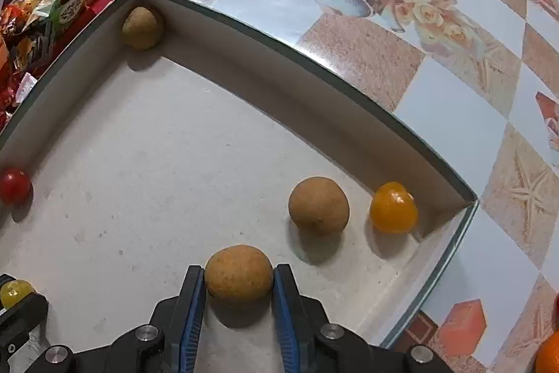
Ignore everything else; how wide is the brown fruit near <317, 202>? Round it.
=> around 1 inch
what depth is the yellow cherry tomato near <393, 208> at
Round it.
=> around 4 inches
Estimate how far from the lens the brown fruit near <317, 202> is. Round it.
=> around 4 inches
